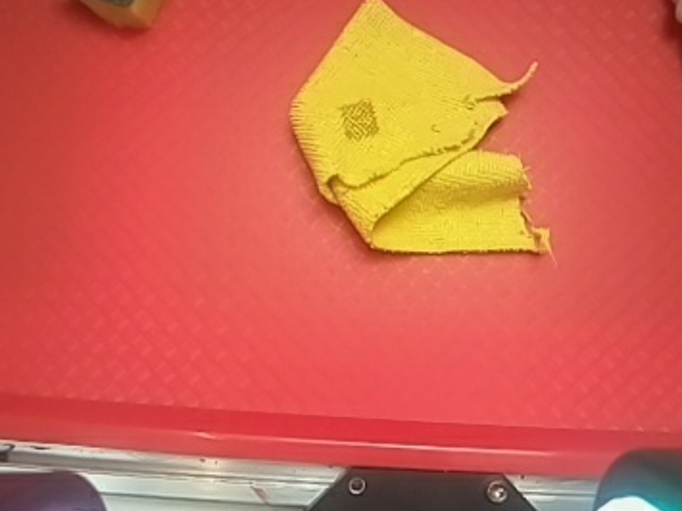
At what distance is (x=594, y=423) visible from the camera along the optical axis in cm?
28.3

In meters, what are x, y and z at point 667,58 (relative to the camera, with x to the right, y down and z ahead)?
(0.160, -0.097, 0.306)

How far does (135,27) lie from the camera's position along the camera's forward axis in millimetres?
309

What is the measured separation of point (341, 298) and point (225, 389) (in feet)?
0.219

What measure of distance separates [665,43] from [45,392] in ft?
1.122

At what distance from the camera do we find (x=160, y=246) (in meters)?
0.297

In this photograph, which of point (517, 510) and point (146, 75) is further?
point (146, 75)

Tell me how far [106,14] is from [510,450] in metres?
0.275

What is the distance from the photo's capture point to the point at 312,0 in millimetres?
312

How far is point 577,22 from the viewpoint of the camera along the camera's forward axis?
309 mm

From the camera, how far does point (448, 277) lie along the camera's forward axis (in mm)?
292

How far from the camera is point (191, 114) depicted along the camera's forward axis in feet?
1.001

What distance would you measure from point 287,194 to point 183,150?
0.054 m

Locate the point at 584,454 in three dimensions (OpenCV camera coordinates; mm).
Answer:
(107, 87, 272)

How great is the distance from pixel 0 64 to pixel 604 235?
306mm

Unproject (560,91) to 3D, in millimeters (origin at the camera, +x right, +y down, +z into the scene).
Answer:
(105, -79, 304)

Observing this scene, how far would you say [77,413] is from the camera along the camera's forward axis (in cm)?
28.1

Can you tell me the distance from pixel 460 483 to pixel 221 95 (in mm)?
209

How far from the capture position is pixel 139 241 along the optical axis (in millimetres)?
297
